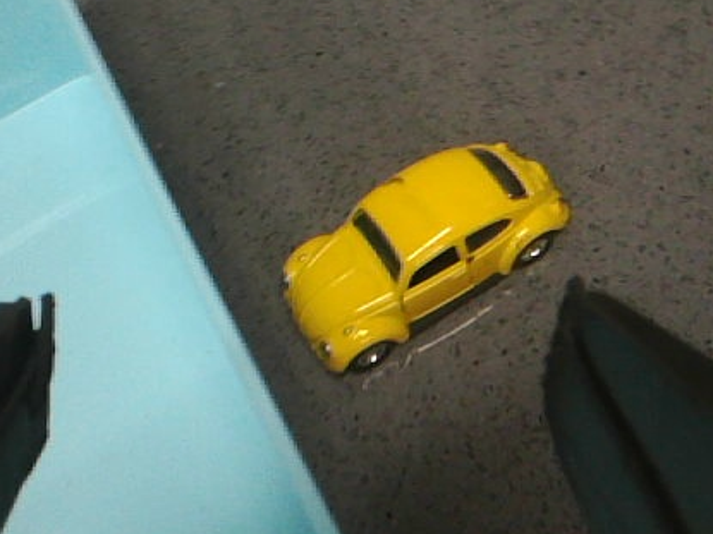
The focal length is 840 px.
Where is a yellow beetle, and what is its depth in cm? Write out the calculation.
Location: (469, 213)
Edges: (298, 327), (541, 168)
Apparent span = √((541 − 298)² + (327 − 168)²) = 290 px
Physical span ≈ 10.4 cm
Depth = focal length × physical span / apparent span = 840 × 10.4 / 290 = 30.1 cm
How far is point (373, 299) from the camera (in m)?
0.28
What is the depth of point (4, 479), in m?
0.10
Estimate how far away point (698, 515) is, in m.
0.08
